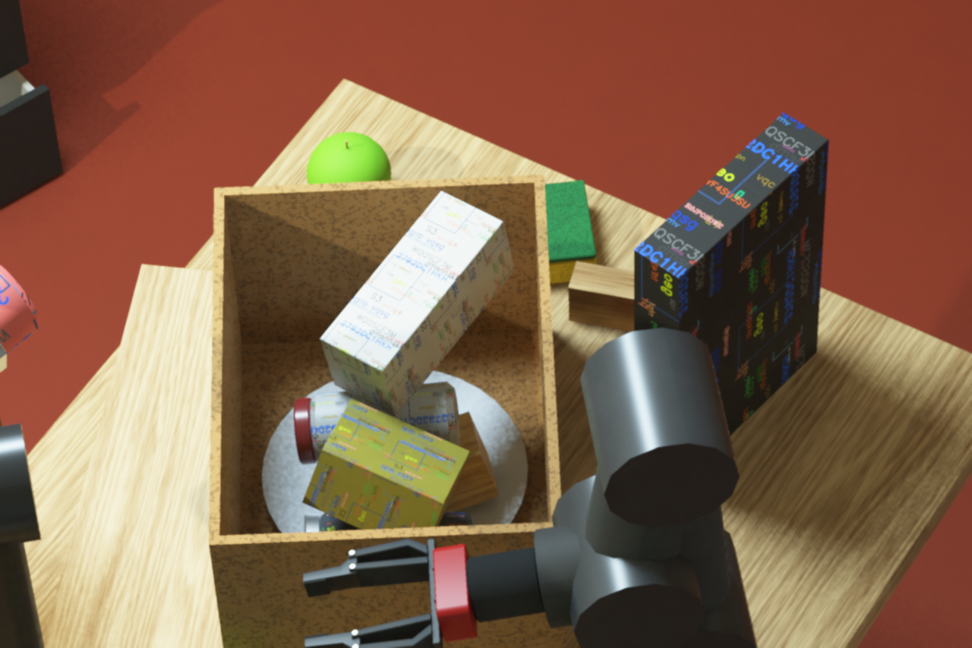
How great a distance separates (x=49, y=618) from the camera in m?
3.657

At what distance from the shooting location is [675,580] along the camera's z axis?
127.73 inches

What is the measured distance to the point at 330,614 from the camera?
11.540ft

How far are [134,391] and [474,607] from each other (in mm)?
634

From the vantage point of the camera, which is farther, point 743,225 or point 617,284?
point 617,284

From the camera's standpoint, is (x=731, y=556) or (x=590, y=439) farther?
(x=590, y=439)

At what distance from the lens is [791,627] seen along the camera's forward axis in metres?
3.631

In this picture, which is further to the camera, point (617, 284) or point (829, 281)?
point (829, 281)

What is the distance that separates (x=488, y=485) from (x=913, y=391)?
42.4cm

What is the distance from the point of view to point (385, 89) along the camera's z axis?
16.465 ft

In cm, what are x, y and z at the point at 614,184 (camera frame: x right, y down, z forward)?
(15.6, -17.0, 491.1)

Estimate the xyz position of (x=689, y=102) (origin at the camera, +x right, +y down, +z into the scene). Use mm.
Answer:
(250, -273, 4991)

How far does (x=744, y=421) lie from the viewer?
377.6cm

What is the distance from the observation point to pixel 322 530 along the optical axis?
3585mm

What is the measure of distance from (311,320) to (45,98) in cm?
110.1

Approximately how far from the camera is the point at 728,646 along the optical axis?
335.4 cm

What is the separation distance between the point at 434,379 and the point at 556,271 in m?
0.176
